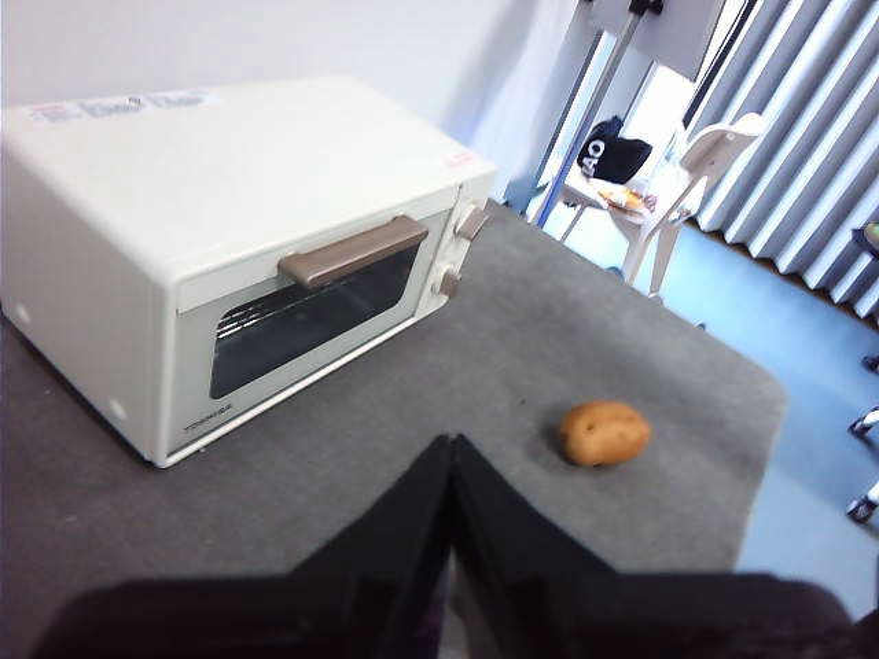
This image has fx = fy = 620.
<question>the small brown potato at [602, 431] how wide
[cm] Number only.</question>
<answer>6.0</answer>
